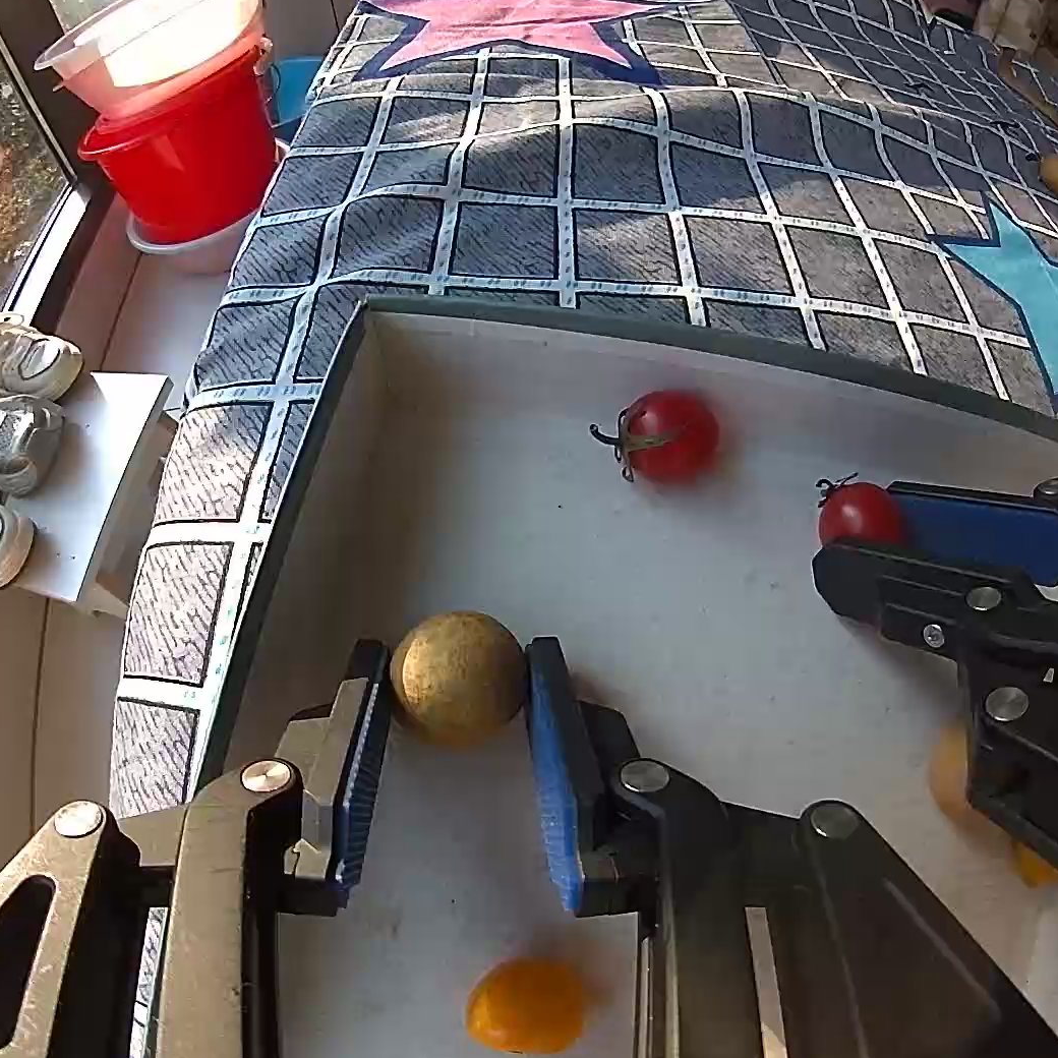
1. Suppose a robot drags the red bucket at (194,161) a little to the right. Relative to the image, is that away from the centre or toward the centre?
toward the centre
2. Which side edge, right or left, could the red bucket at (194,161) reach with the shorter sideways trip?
left
